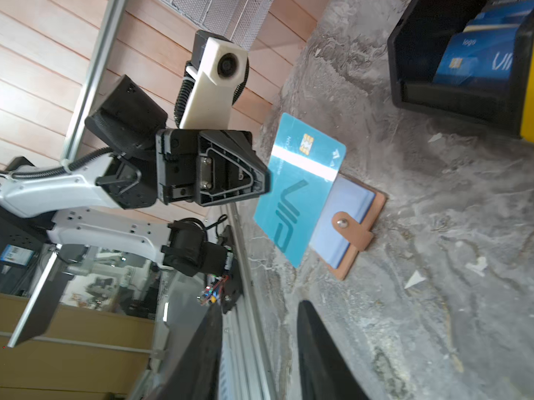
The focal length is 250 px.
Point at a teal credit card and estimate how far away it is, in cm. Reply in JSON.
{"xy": [307, 157], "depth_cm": 15.0}
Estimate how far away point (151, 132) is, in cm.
26.9
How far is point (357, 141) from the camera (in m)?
0.346
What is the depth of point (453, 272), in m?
0.196
